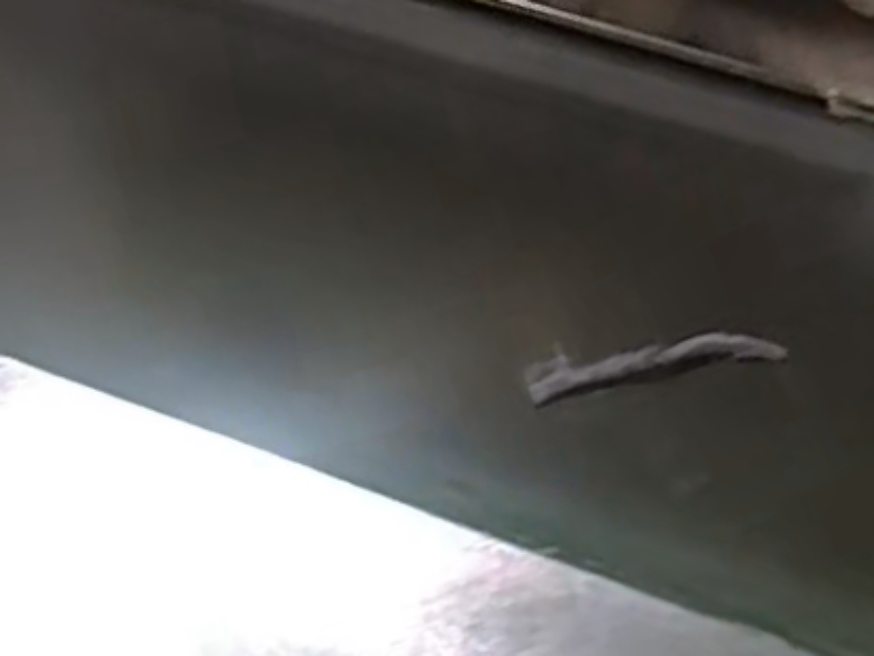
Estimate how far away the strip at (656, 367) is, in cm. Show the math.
Edge pixels: (525, 388), (772, 341)
Actual size ≈ 14.8 cm
Size in pixels = √((772 - 525)² + (388 - 341)²) = 251 px
Focal length ≈ 1190 px
Depth = focal length × actual size / size in pixels = 1190 × 14.8 / 251 = 70.2 cm
